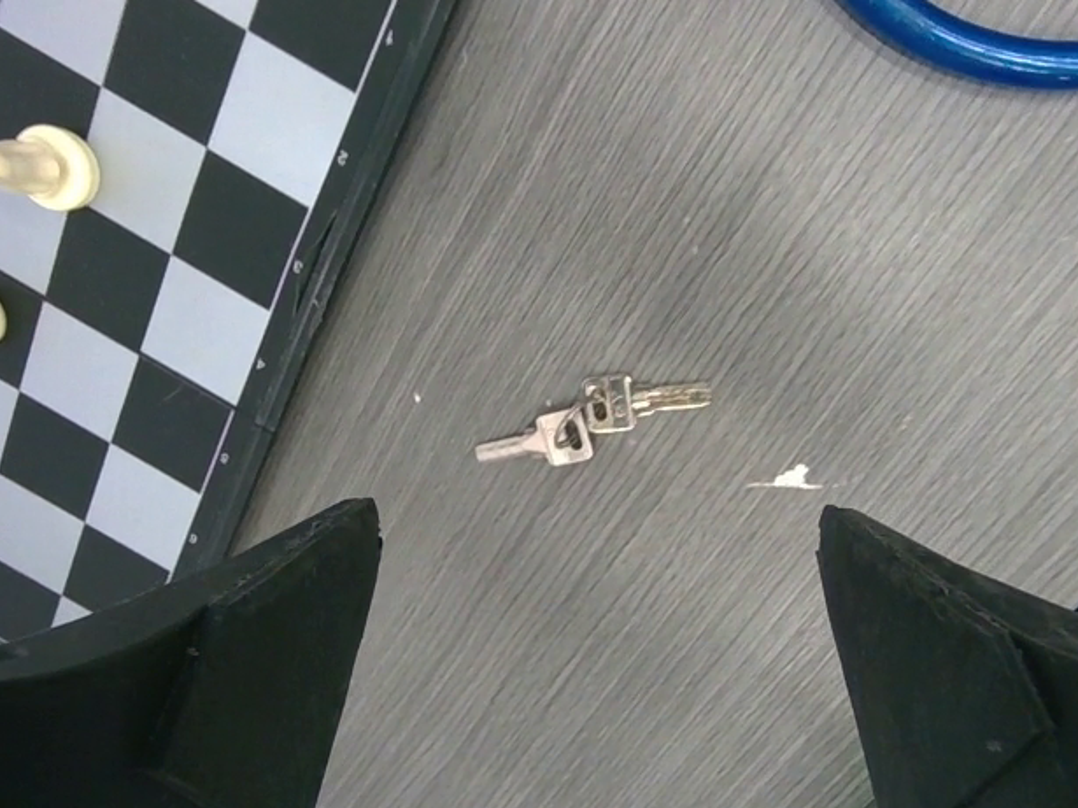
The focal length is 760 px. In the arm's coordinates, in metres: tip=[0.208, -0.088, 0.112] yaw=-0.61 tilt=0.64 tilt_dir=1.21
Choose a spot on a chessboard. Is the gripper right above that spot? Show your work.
Chessboard: at (70, 446)
Spot straight below the gripper: (653, 402)
Offset right in the image ~ -0.199 m
Offset up in the image ~ -0.018 m
Image right, in the arm's axes = (cos(yaw), sin(yaw)) = (cos(-0.61), sin(-0.61)) = (0.820, -0.573)
Image up, in the arm's axes = (-sin(yaw), cos(yaw)) = (0.573, 0.820)
Move = offset right * image right + offset up * image up = -0.199 * (0.820, -0.573) + (-0.018) * (0.573, 0.820) = (-0.173, 0.099) m
Goal = tip + move = (0.208, -0.088) + (-0.173, 0.099) = (0.035, 0.011) m
Distance to move = sqrt((-0.173)**2 + 0.099**2) = 0.199 m
Lined up (within 0.02 m)? 0.199 >= 0.02, so no
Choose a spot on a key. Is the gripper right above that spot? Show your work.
Key: at (556, 439)
Spot straight below the gripper: (653, 402)
Offset right in the image ~ -0.031 m
Offset up in the image ~ -0.012 m
Image right, in the arm's axes = (cos(yaw), sin(yaw)) = (cos(-0.61), sin(-0.61)) = (0.820, -0.573)
Image up, in the arm's axes = (-sin(yaw), cos(yaw)) = (0.573, 0.820)
Move = offset right * image right + offset up * image up = -0.031 * (0.820, -0.573) + (-0.012) * (0.573, 0.820) = (-0.032, 0.008) m
Goal = tip + move = (0.208, -0.088) + (-0.032, 0.008) = (0.176, -0.080) m
Distance to move = sqrt((-0.032)**2 + 0.008**2) = 0.033 m
Lined up (within 0.02 m)? 0.033 >= 0.02, so no
